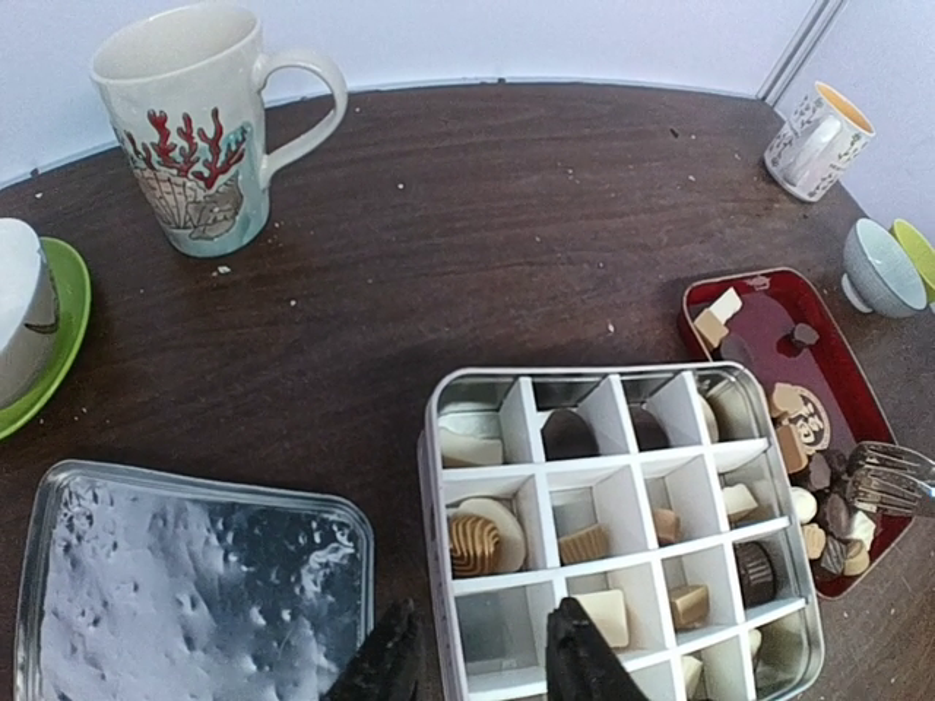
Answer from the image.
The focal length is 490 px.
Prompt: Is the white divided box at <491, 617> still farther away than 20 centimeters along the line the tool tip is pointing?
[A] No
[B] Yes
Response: [A]

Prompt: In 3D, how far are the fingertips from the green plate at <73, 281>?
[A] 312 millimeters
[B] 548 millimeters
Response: [A]

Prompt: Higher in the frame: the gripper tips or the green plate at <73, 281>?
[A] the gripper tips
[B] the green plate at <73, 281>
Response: [B]

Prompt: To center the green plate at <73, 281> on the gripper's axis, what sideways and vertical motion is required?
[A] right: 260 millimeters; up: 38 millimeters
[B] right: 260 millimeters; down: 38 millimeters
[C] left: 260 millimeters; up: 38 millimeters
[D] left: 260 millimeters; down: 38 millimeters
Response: [C]

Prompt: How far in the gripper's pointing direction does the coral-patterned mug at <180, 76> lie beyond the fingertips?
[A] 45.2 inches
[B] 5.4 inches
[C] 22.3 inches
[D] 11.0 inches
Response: [B]

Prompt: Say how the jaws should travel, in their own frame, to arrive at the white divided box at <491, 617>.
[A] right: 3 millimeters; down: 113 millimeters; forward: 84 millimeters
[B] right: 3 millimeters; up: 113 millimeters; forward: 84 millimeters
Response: [A]

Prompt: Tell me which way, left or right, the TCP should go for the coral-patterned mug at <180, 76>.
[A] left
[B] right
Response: [A]

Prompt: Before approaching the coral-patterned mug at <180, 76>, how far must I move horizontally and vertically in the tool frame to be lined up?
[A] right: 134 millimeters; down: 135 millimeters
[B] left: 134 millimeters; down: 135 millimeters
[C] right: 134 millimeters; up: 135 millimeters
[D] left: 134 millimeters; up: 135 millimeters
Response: [D]

